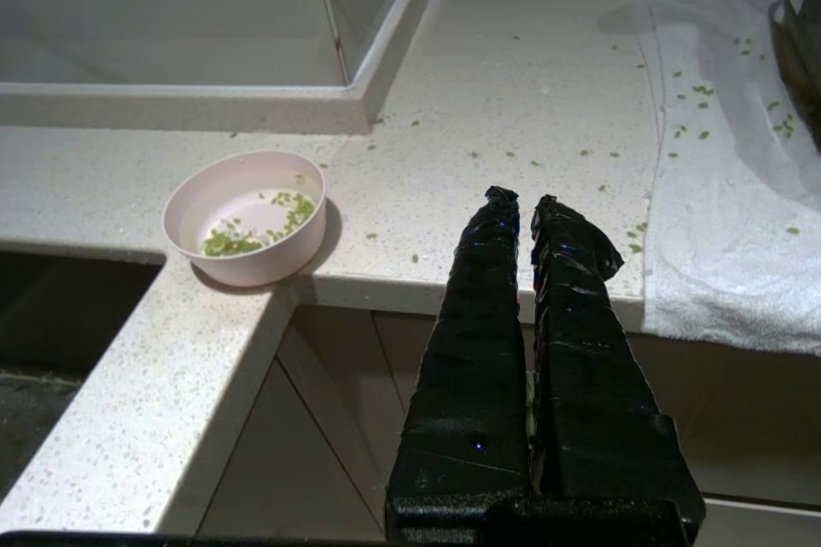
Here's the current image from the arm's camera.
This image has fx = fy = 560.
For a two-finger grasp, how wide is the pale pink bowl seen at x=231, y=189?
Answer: 11.5 centimetres
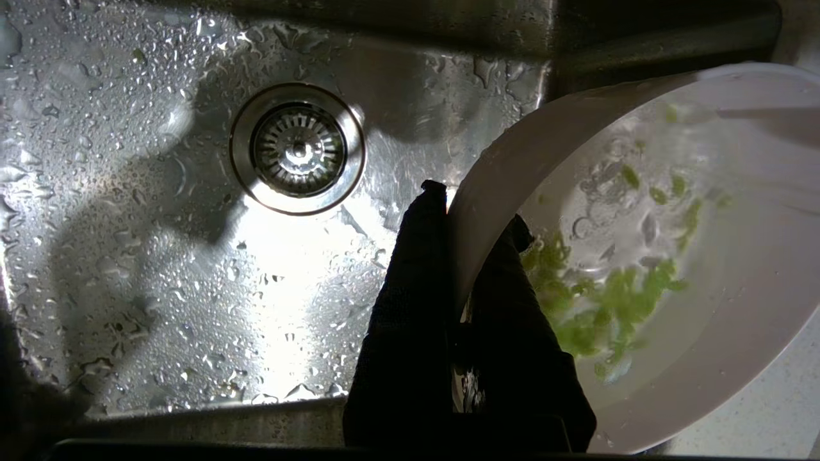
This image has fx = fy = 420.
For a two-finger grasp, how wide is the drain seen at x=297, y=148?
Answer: 12.1 centimetres
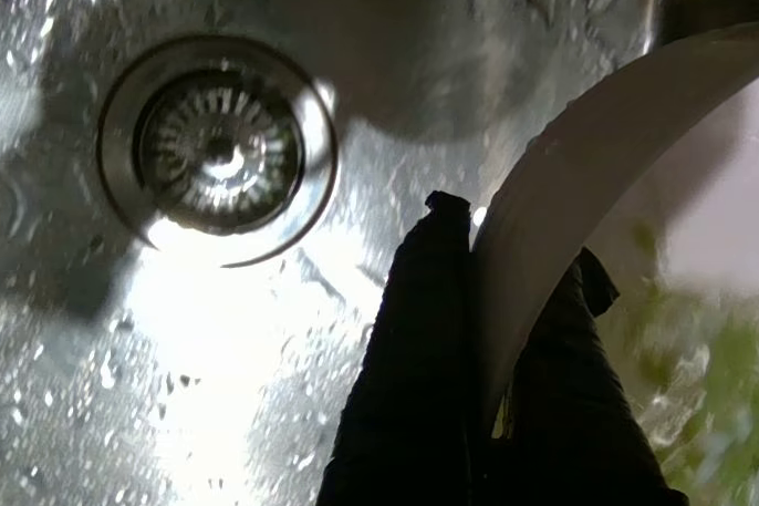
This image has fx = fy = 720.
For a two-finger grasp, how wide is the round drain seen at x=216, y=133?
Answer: 12.1 centimetres
